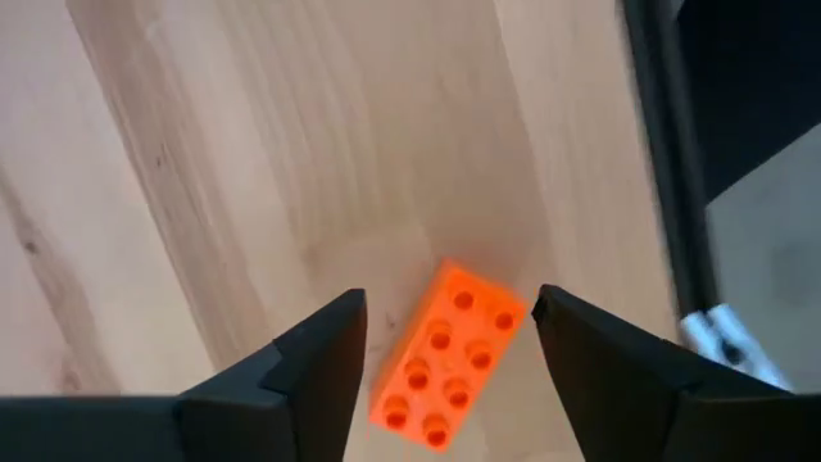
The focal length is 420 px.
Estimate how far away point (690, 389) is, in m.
0.057
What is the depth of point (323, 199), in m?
0.154
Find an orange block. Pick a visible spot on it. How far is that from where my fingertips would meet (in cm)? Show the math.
Where the fingertips would meet: pixel (452, 307), depth ≈ 11.0 cm
Orange block: pixel (443, 359), depth ≈ 14.4 cm
Forward = object depth - fingertip depth = 14.4 - 11.0 = 3.4 cm
Right of the fingertips ≈ 0.0 cm
Down from the fingertips ≈ 2.4 cm
Straight-line distance = √(forward² + right² + down²) = √(3.4² + 0.0² + 2.4²) = 4.2 cm
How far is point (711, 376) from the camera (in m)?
0.060
